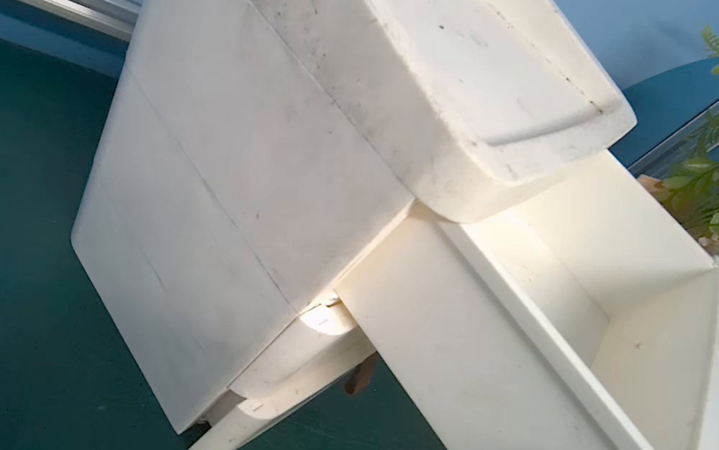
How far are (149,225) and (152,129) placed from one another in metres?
0.053

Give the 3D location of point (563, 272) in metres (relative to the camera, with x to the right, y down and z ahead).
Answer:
(0.132, 0.032, 0.386)

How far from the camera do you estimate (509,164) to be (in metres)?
0.181

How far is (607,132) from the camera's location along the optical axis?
11.69 inches

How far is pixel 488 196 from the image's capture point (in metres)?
0.176

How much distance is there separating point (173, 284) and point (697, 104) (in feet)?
2.915

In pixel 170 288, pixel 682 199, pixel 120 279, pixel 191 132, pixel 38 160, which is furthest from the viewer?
pixel 682 199

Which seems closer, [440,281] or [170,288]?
[440,281]

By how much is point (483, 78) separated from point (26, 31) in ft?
1.291

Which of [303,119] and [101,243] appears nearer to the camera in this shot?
[303,119]

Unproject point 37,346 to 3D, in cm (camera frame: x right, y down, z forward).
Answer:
(-20.0, 7.2, 26.0)

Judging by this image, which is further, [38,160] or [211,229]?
[38,160]

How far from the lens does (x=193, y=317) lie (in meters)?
0.252

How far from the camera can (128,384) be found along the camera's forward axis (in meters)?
0.286

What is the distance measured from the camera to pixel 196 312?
0.250m

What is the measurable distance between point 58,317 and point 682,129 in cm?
94.0

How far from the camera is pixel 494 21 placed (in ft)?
1.183

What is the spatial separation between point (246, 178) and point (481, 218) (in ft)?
0.304

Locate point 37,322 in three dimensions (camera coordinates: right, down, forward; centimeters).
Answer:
(-20.6, 5.9, 26.9)

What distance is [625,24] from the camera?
0.722 metres

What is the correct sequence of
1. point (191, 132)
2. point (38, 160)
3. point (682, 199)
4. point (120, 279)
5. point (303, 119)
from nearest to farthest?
point (303, 119)
point (191, 132)
point (120, 279)
point (38, 160)
point (682, 199)

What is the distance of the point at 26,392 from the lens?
0.800 feet

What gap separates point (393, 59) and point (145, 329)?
217 millimetres
